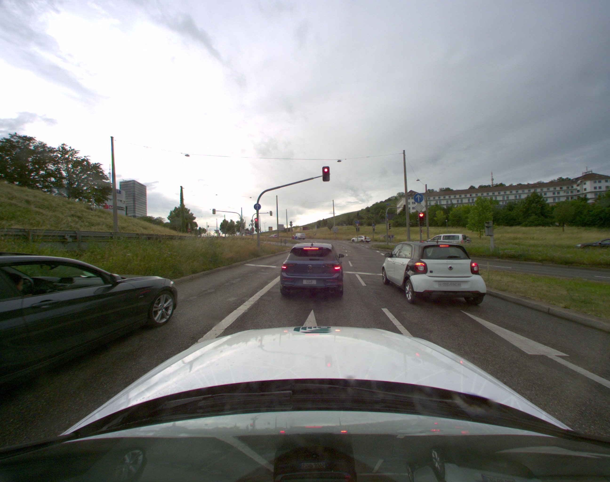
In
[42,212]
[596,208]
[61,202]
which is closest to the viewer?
[42,212]

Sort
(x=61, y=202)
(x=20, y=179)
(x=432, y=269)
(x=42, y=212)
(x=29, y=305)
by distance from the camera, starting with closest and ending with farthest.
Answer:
1. (x=29, y=305)
2. (x=432, y=269)
3. (x=42, y=212)
4. (x=61, y=202)
5. (x=20, y=179)

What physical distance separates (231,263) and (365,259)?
975cm

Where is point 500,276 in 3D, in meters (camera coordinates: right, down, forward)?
(7.45, 1.43, 8.88)

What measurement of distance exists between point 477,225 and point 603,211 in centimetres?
4118

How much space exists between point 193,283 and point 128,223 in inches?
1381

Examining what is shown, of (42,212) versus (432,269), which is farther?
(42,212)

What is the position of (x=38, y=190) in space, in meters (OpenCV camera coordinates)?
(-40.37, -7.29, 34.05)

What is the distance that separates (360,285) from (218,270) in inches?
270

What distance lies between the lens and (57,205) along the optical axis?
87.8 feet

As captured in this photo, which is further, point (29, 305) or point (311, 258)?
point (311, 258)

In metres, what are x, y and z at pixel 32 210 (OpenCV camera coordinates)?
(-26.59, -2.75, 21.95)

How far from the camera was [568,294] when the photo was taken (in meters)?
5.72

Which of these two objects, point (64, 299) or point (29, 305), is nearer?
point (29, 305)

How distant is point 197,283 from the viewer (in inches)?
315

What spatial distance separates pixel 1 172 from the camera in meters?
30.6

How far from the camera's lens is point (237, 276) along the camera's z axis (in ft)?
31.3

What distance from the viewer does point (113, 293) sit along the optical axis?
10.4ft

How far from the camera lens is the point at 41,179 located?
3549 centimetres

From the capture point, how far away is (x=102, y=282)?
3.01m

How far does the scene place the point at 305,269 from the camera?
5.89 metres

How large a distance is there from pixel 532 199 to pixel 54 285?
100 metres

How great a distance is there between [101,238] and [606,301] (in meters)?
15.4
